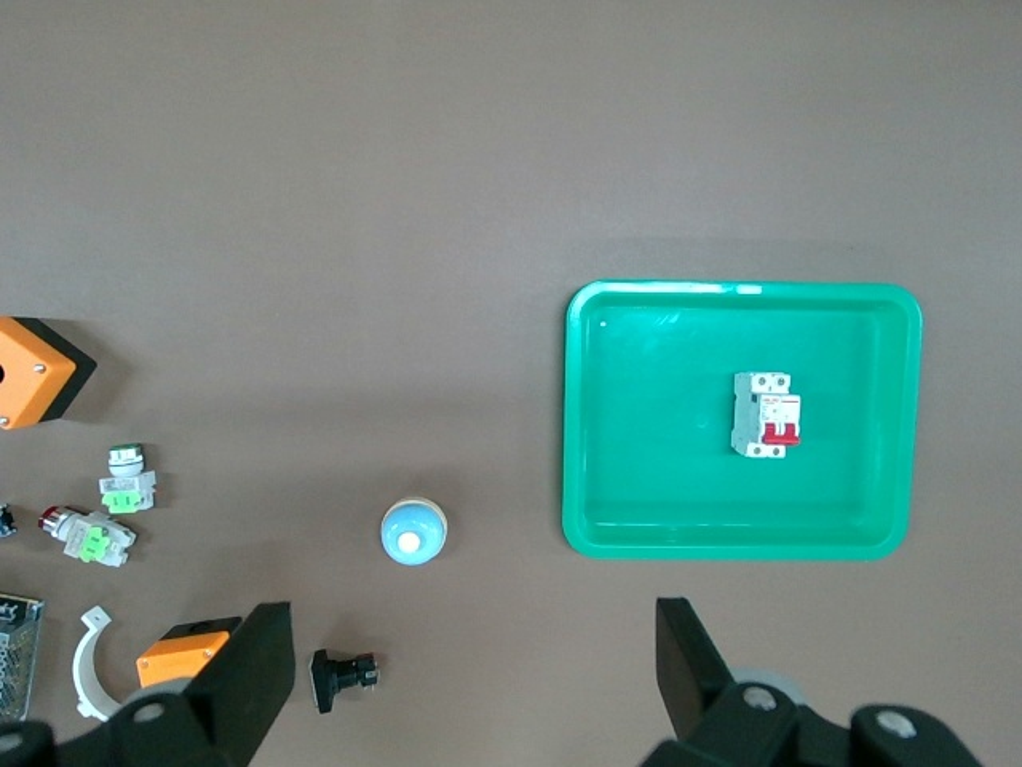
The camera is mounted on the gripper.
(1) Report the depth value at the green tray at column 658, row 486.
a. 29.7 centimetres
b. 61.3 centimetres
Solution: b
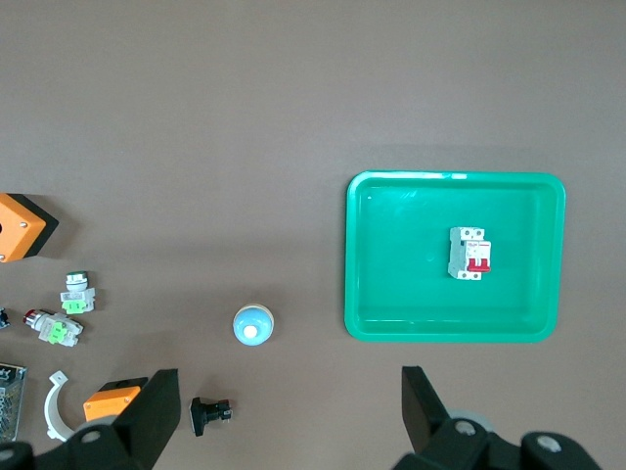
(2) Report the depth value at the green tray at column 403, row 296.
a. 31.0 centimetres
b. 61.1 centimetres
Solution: b
